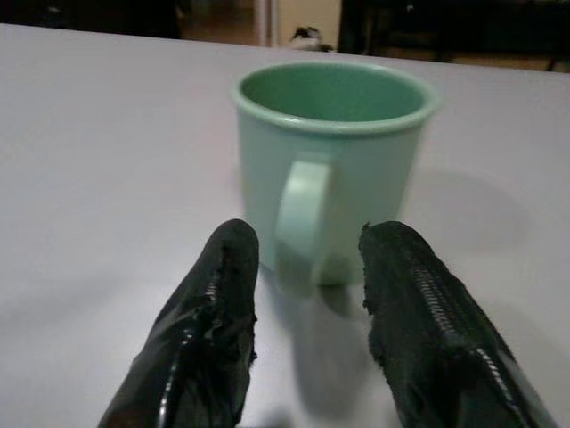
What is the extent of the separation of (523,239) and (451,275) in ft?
0.49

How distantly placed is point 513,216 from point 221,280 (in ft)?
0.63

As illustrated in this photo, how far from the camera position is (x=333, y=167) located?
0.13 meters

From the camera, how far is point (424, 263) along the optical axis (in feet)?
0.23

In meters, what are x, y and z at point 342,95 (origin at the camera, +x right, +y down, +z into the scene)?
(0.031, -0.061, 0.194)

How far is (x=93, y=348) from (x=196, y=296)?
0.309ft

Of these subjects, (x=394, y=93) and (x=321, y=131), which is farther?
(x=394, y=93)

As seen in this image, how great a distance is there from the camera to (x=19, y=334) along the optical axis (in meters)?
0.14

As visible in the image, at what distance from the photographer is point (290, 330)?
0.463ft

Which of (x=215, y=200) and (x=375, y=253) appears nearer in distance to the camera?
(x=375, y=253)

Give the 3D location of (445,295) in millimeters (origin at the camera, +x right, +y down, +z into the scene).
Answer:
(28, 15, 64)

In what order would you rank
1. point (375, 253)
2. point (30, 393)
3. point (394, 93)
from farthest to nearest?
point (394, 93) → point (30, 393) → point (375, 253)

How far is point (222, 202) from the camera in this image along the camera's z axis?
0.673ft

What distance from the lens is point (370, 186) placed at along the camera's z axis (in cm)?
13.7

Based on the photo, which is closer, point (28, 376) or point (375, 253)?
point (375, 253)

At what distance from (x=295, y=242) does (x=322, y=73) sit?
0.11 m

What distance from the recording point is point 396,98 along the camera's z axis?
17.4cm

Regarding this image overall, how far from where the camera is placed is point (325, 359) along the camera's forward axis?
133mm

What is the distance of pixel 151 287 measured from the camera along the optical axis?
157 mm

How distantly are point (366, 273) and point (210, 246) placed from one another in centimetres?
4.1

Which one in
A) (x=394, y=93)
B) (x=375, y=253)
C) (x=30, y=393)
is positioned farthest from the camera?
(x=394, y=93)

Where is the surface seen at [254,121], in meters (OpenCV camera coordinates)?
(-0.011, -0.032, 0.134)
